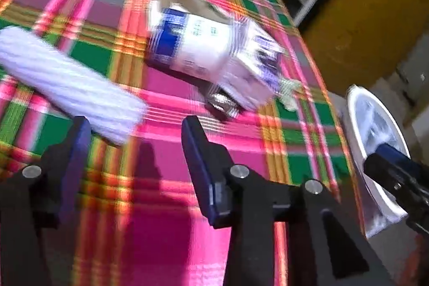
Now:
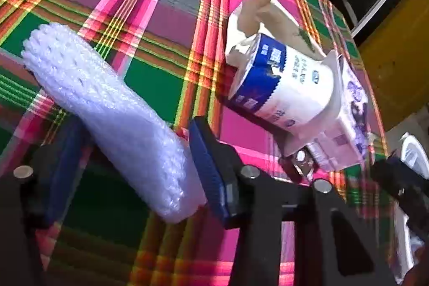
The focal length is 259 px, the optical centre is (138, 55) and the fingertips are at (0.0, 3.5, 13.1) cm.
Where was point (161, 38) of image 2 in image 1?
[97, 25]
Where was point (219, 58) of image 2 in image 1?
[143, 34]
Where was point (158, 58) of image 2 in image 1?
[95, 38]
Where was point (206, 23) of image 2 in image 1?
[133, 10]
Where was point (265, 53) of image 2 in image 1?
[168, 20]
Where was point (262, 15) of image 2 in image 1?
out of view
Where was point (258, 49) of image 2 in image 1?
[166, 19]
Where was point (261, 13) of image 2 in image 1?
out of view
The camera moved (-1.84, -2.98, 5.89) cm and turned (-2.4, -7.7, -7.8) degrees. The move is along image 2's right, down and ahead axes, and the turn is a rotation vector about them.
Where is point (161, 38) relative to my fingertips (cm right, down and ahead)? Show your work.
Match in image 1: (97, 25)
Lens distortion: small
Corrected for the turn = (97, 25) rotated by (2.4, 7.7, 7.8) degrees = (137, 11)
Disparity in y = 11 − 38 = -27 px
Pixels from centre = 11 − 55 = -44 px
Depth = (focal length × move down − pixels from centre × move ahead) / disparity = (259 × (-2.98) − (-44) × 5.89) / (-27) = (-771.82 − (-259.16)) / (-27) = -512.66 / (-27) = 19.0 cm
Right of the camera = (x − centre x) × depth / focal length = (161 − 138) × 19.0 / 259 = 1.7 cm
Down from the camera = (y − centre y) × depth / focal length = (38 − 55) × 19.0 / 259 = -1.2 cm
From the fingertips = (right, down, depth) − fingertips = (1.7, -1.2, 19.0) − (0.0, 3.5, 13.1) = (1.7, -4.7, 5.9) cm
Between the fingers? no
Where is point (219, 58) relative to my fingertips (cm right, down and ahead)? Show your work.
Match in image 1: (143, 34)
Lens distortion: too large to triangulate
Depth ≈ 18.9 cm
Right of the camera ≈ 6.1 cm
Down from the camera ≈ 0.3 cm
From the fingertips = (right, down, depth) − fingertips = (6.1, 0.3, 18.9) − (0.0, 3.5, 13.1) = (6.1, -3.2, 5.8) cm
Between the fingers? no
